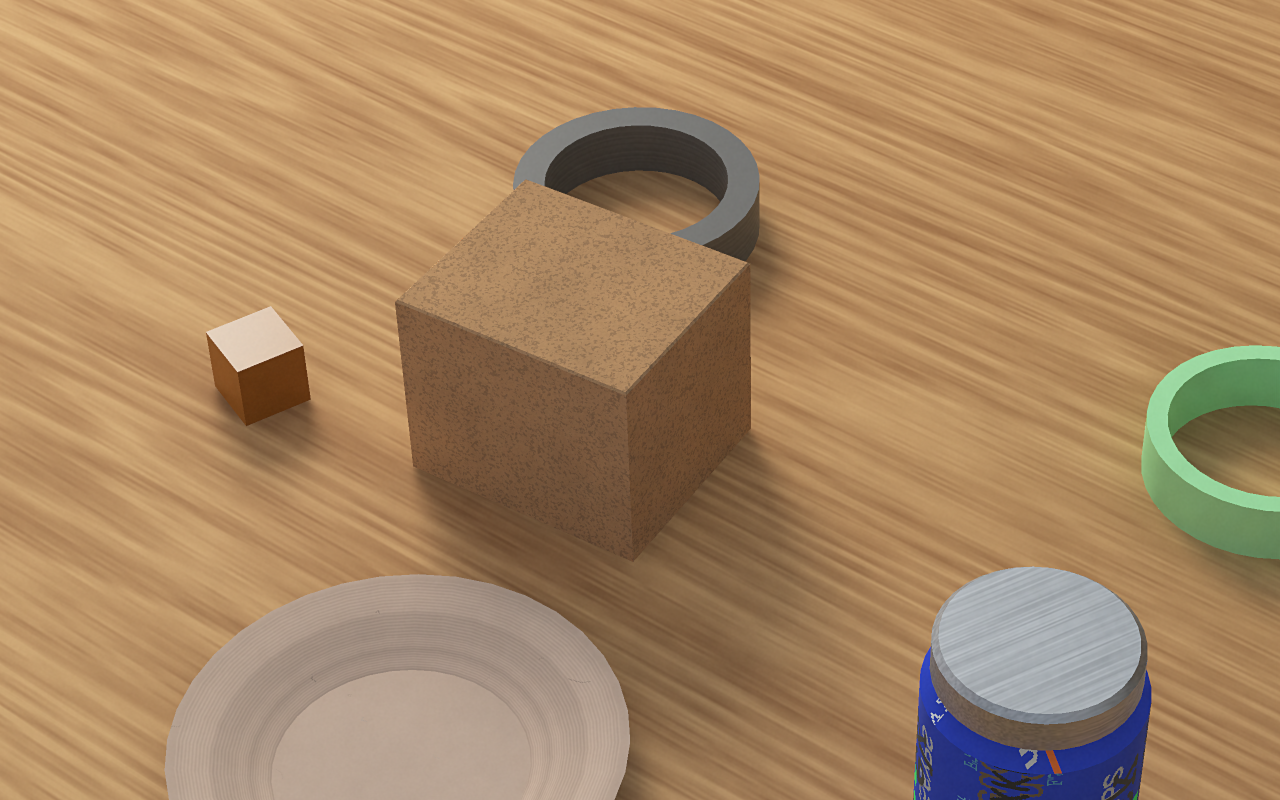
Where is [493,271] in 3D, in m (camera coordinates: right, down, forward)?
(-0.054, -0.047, 1.055)

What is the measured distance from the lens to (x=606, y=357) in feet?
3.338

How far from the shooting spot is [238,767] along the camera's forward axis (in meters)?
0.978

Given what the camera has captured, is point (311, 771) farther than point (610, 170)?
No

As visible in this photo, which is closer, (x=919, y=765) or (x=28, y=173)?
(x=919, y=765)

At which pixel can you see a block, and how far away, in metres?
(258, 365), 1.106 metres

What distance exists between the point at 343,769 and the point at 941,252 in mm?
357

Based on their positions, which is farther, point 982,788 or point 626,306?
point 626,306

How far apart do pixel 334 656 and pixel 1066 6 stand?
50.5cm

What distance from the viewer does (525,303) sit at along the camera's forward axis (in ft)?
3.415

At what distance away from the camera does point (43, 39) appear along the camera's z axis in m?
1.320

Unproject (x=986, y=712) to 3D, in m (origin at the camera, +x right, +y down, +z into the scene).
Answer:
(0.096, 0.087, 0.802)

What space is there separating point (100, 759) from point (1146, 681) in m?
0.373

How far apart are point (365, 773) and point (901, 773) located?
0.182 metres

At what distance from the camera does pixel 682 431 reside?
41.55 inches

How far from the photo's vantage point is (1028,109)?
49.58 inches

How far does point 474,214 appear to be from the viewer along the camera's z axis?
1.215 meters

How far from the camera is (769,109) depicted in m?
1.265
